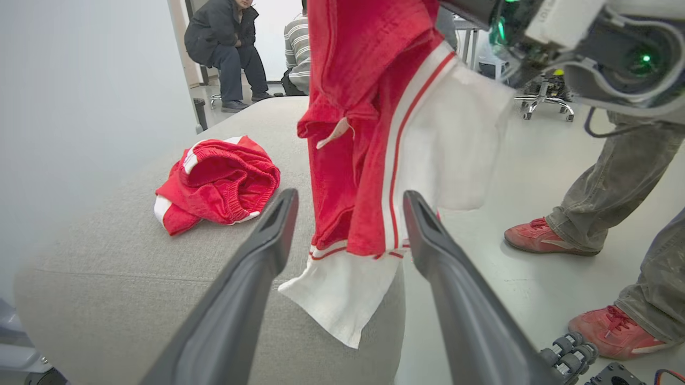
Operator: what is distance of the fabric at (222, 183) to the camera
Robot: 36.6 centimeters
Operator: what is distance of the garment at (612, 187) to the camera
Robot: 64.0 centimeters
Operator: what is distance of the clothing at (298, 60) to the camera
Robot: 186.3 centimeters
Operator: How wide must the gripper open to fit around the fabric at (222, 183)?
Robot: 11.8 centimeters
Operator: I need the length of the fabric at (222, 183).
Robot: 16.8 centimeters
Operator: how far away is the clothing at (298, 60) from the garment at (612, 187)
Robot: 181.1 centimeters
